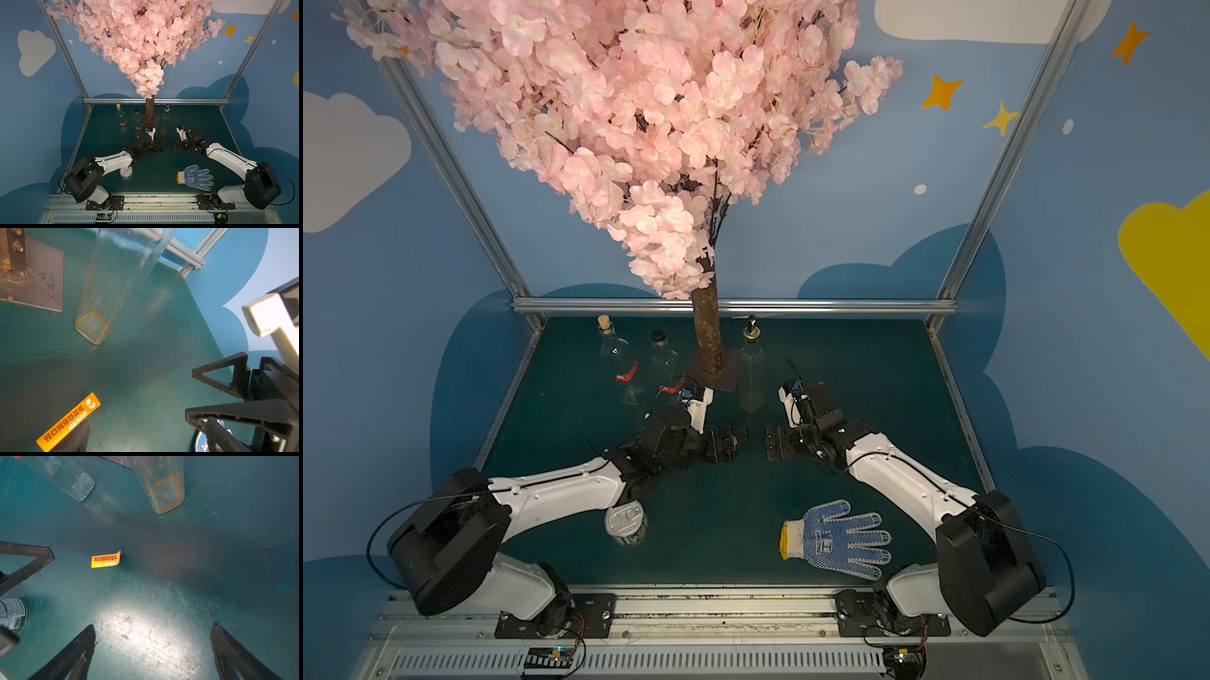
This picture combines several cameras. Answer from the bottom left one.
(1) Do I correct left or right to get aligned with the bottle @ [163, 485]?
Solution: right
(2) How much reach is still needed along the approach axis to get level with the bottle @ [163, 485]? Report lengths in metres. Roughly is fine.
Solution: 0.13
